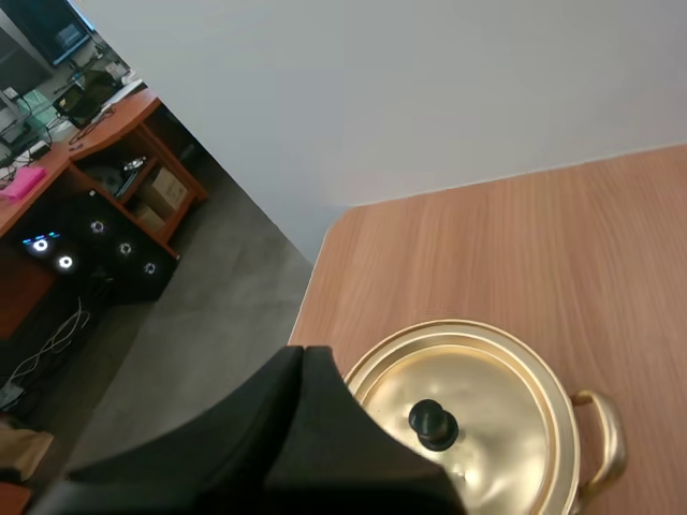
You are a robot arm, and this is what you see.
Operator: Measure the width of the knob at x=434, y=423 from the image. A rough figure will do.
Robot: Something like 3 cm.
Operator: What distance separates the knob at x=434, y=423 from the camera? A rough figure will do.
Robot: Looks like 25 cm.
